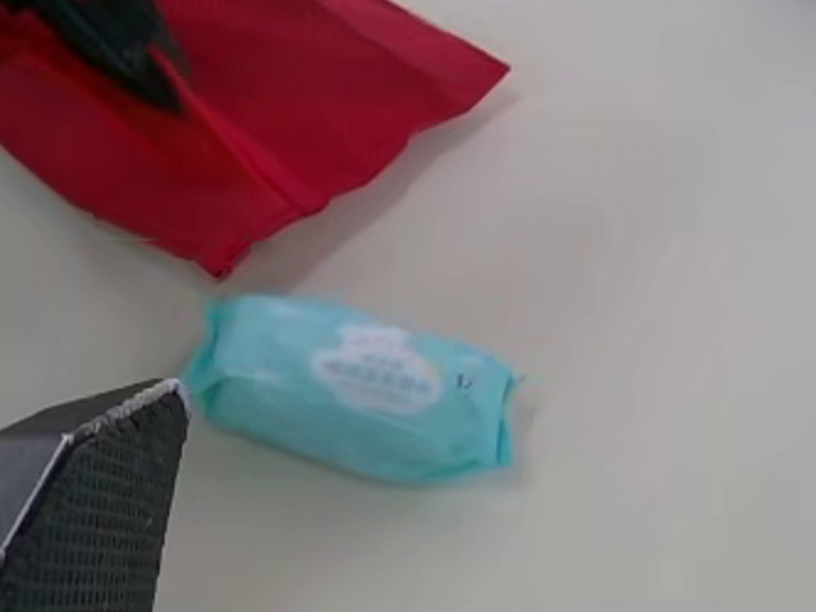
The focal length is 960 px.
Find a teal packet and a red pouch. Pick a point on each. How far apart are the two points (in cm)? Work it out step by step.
Teal packet: pixel (384, 401), depth ≈ 28.3 cm
Red pouch: pixel (313, 82), depth ≈ 38.7 cm
Difference in the image plane ≈ 12.8 cm
Depth difference = 38.7 − 28.3 = 10.4 cm
Distance = √(difference in the image plane² + depth difference²) = √(12.8² + 10.4²) = 16.5 cm
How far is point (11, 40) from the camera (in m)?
0.372
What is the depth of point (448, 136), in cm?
39.7
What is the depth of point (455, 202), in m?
0.374
